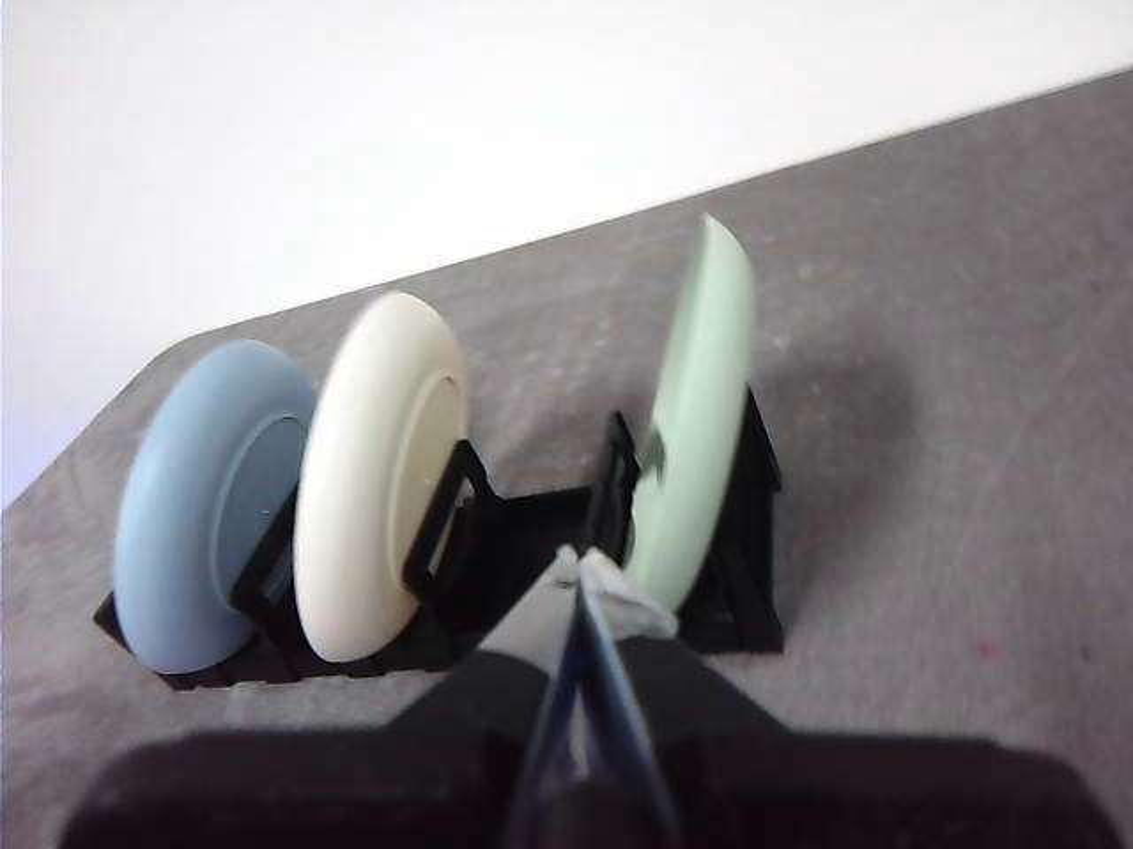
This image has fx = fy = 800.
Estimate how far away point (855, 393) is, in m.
0.489
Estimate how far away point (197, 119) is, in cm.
85.9
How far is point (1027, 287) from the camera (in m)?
0.500
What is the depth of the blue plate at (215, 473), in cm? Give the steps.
Physical size ~ 19.1 cm
Edge pixels: (156, 671), (253, 341)
Size in pixels = sqrt((253 - 156)**2 + (671 - 341)**2) = 344 px
Depth = focal length * physical size / size in pixels = 800 * 19.1 / 344 = 44.4 cm
